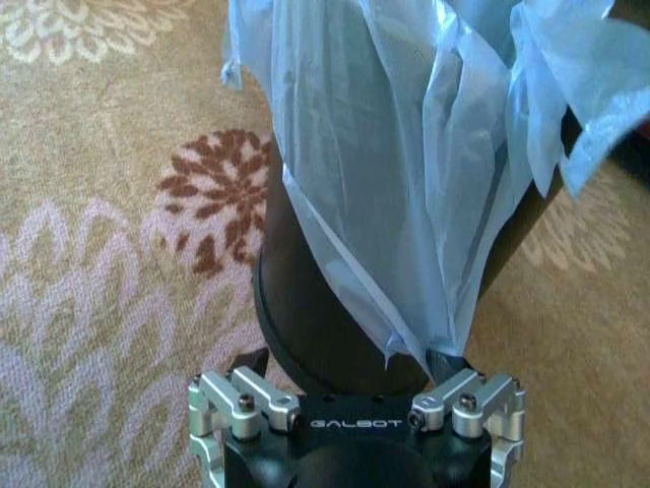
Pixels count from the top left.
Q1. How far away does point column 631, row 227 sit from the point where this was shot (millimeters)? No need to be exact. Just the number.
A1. 579

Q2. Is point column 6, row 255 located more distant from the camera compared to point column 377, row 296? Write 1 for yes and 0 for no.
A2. 1

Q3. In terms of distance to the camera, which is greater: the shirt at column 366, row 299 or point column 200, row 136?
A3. not found

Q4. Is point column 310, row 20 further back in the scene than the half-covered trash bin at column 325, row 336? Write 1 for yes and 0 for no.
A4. 0

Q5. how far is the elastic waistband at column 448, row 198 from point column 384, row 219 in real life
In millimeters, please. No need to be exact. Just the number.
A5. not in this picture

